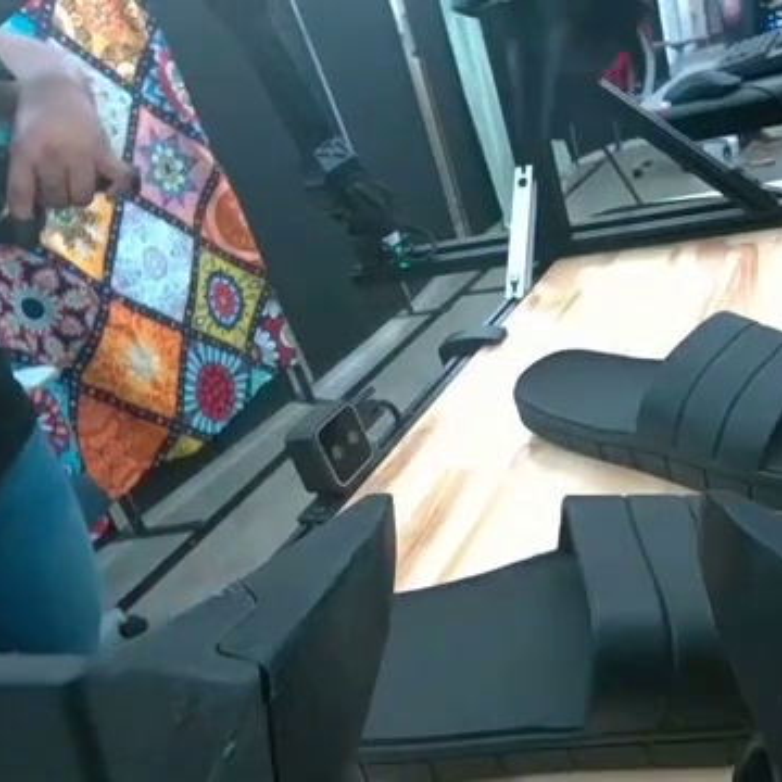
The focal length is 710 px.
Along the gripper's forward direction, how far do the fingertips have left to the slide @ (737, 415)? (Unit: millimeters) Just the number. -> 220
Is the slide @ (737, 415) left or right of the robot hand? -> right
